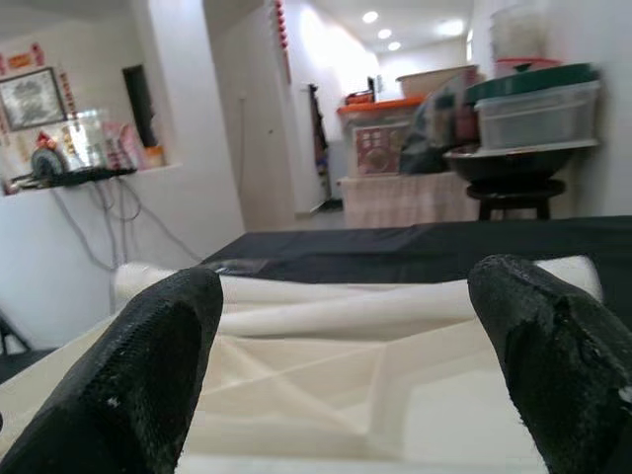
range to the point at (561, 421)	7 centimeters
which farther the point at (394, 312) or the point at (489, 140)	the point at (489, 140)
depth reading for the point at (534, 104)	94 centimeters
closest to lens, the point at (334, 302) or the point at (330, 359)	the point at (330, 359)
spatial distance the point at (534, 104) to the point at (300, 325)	89 centimeters
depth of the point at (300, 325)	34 centimeters
